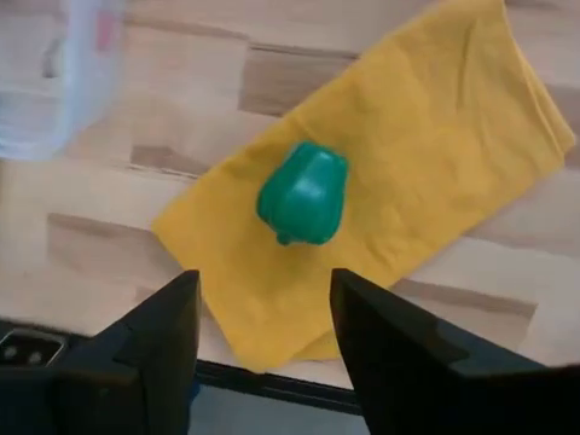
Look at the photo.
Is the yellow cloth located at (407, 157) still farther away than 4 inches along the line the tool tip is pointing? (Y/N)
Y
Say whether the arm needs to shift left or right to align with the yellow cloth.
Right
